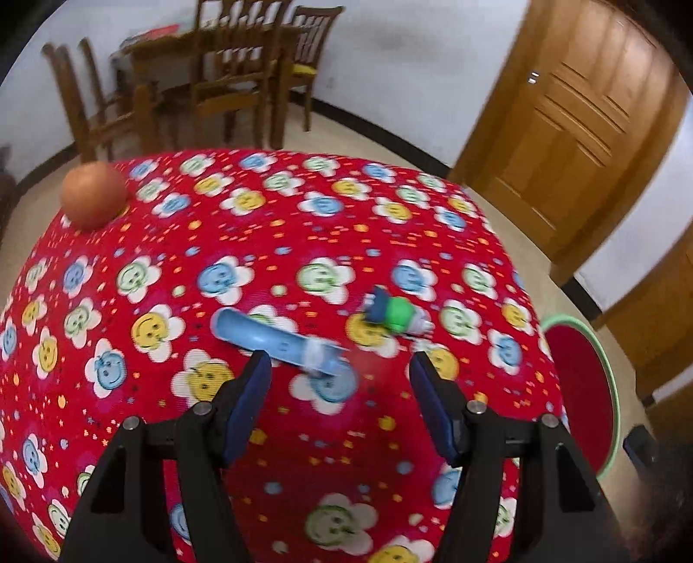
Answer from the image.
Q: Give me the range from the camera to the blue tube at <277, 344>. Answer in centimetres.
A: 14.4
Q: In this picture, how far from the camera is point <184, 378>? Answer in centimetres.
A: 12.8
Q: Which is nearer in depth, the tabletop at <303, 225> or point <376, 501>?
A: point <376, 501>
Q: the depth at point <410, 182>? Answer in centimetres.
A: 30.4
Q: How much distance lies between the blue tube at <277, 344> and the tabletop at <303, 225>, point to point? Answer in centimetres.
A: 11.1
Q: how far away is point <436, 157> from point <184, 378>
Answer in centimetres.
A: 171.1
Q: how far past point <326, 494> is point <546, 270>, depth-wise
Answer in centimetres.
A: 118.6
